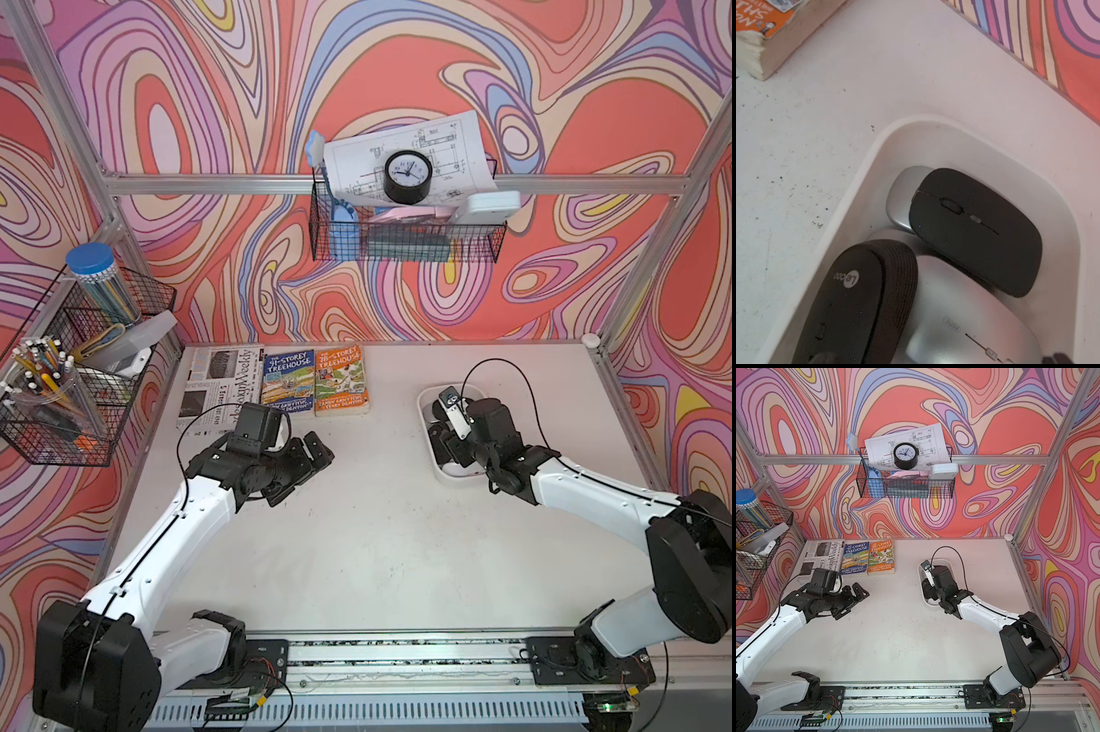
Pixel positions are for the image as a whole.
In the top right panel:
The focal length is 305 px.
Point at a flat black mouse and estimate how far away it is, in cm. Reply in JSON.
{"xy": [974, 229], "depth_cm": 20.9}
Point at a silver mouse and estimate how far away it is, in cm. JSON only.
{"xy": [969, 352], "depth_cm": 18.4}
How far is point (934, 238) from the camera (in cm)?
20.3
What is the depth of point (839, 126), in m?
0.258
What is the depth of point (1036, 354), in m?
0.203
